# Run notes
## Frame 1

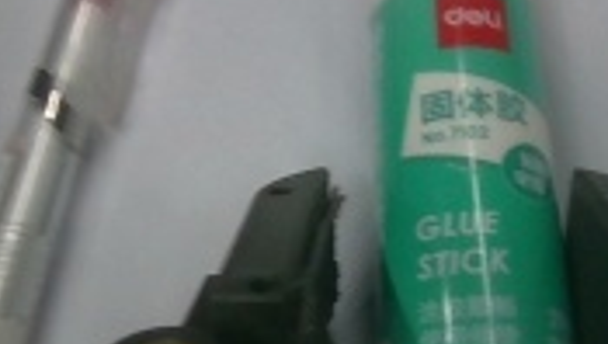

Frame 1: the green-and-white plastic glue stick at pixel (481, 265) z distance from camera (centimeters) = 8.8
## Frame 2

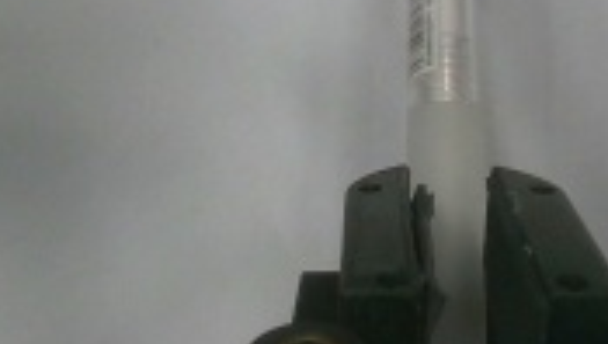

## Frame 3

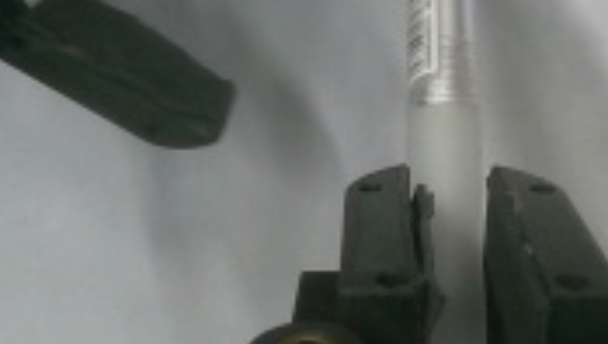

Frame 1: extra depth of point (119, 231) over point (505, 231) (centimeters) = 3.8
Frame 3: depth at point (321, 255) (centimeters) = 18.9
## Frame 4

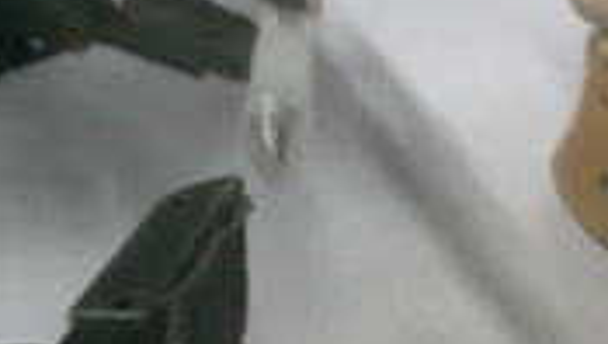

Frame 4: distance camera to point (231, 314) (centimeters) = 8.9
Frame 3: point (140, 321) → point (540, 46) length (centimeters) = 12.8
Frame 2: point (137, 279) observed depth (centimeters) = 14.3
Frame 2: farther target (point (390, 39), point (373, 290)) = point (390, 39)
